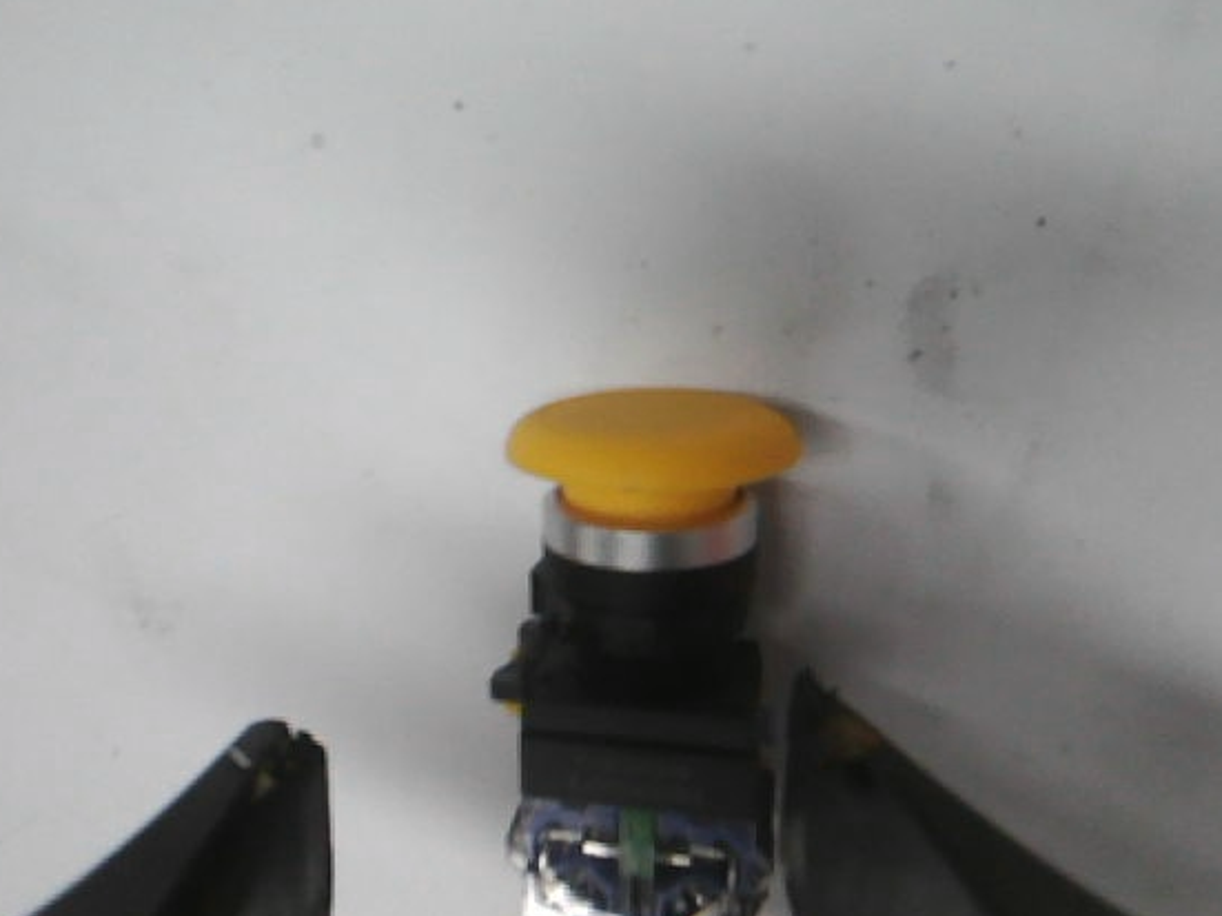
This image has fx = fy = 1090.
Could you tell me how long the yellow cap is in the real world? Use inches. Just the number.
1.5
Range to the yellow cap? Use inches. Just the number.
5.3
